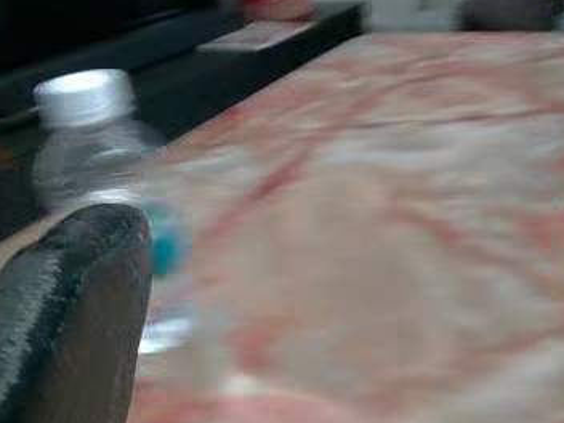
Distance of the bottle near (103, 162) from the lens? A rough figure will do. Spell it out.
two hundred eighty-four millimetres
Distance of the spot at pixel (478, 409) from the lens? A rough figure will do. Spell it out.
two hundred fifty-seven millimetres
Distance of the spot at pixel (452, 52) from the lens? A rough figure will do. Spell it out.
seven hundred sixty-five millimetres
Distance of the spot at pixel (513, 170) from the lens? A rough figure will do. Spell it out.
four hundred fifty millimetres
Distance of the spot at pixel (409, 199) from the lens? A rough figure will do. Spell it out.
four hundred thirty-three millimetres
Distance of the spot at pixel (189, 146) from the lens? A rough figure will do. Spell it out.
five hundred eighty-six millimetres
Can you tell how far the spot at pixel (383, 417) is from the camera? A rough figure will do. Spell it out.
two hundred sixty millimetres
